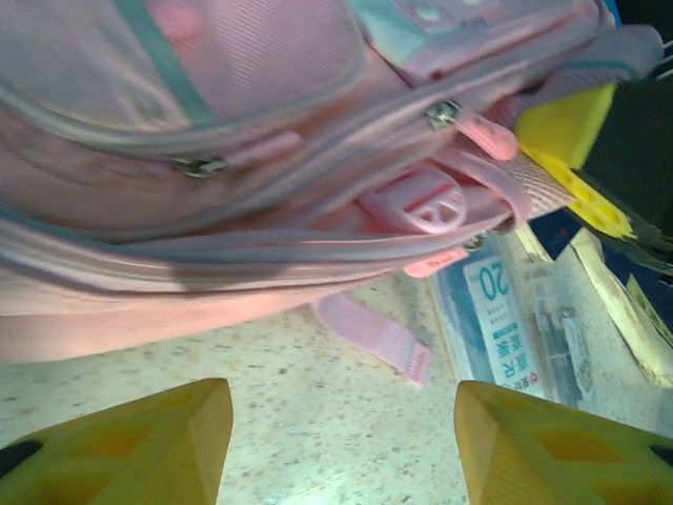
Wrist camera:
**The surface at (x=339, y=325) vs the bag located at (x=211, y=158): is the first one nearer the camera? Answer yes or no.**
no

